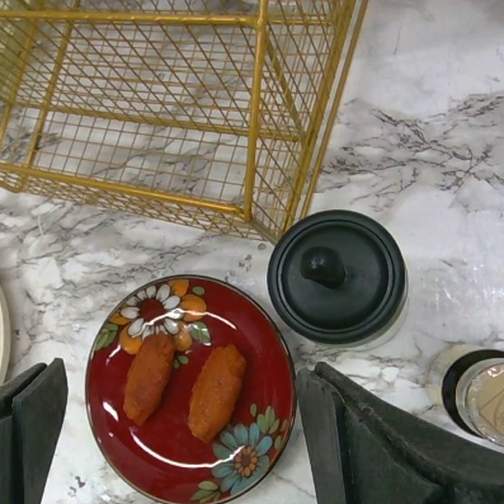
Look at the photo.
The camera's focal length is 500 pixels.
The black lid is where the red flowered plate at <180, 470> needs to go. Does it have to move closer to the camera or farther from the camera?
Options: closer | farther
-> closer
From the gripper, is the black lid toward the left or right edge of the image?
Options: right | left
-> right
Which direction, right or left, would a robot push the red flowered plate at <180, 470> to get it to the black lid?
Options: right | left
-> right
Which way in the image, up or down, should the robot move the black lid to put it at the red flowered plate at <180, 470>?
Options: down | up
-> down
